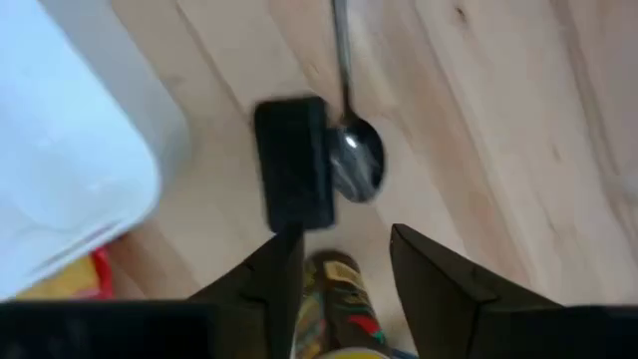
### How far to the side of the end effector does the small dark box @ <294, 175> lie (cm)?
2.1 cm left

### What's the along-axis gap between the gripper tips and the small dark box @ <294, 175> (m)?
0.029 m

